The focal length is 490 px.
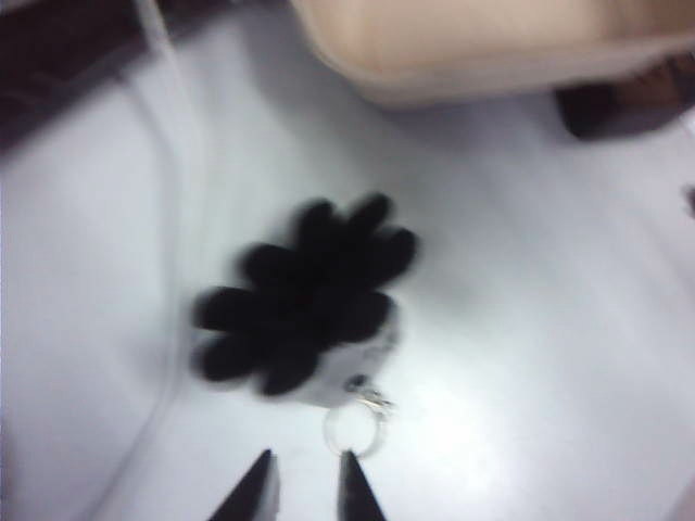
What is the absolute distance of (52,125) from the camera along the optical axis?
20.3 centimetres

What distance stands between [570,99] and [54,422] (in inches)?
11.26

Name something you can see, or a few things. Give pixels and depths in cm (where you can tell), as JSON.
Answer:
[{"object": "octopus", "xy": [310, 294], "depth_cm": 17.4}, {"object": "keyring", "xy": [353, 431]}]

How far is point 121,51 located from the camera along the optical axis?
0.20 metres

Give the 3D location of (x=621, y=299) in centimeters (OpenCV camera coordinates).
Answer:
(14.3, 2.0, 26.8)

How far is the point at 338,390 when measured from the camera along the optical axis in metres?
0.17

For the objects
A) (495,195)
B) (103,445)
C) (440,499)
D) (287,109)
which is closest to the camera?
(103,445)

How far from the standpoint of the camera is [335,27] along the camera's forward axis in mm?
248

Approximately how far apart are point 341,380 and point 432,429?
0.07 metres

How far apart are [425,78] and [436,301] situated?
0.332 feet

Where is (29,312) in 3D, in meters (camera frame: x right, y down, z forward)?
(-0.125, 0.019, 0.189)

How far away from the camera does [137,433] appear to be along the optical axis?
0.622ft

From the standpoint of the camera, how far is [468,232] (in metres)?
0.25

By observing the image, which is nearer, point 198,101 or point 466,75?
point 466,75

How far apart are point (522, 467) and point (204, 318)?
161mm

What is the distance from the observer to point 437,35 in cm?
26.3

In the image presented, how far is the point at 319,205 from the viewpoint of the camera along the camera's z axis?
20.9 cm

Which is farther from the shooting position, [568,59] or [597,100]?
[597,100]
